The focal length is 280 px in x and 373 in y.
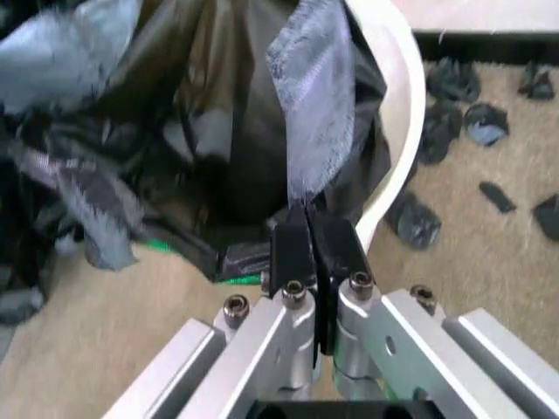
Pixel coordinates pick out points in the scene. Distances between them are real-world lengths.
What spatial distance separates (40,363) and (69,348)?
66mm

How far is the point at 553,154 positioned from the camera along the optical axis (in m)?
0.451

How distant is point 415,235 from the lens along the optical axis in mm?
467

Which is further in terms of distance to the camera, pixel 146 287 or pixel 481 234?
pixel 146 287

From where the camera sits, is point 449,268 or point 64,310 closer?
point 449,268

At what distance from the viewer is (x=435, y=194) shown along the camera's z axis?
19.07 inches

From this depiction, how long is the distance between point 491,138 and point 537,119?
77mm

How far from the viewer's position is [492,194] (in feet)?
1.505

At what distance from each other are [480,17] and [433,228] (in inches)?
10.79

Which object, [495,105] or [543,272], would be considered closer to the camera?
[543,272]

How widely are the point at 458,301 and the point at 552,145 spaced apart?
25.5 cm

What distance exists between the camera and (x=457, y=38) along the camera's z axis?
0.507 meters

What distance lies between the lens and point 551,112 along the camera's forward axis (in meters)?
0.470

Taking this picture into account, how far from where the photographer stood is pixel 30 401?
0.544 m

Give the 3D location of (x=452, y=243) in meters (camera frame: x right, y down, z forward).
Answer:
(0.283, 0.037, 0.451)

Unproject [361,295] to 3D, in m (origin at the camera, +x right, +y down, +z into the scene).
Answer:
(0.026, 0.019, 0.087)

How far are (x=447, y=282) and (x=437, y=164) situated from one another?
0.159m

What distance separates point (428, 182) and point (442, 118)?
0.099m

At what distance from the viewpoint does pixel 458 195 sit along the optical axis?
0.473 meters

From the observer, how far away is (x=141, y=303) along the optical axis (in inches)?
21.59

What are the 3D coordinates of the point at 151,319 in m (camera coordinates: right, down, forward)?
(-0.232, 0.152, 0.533)
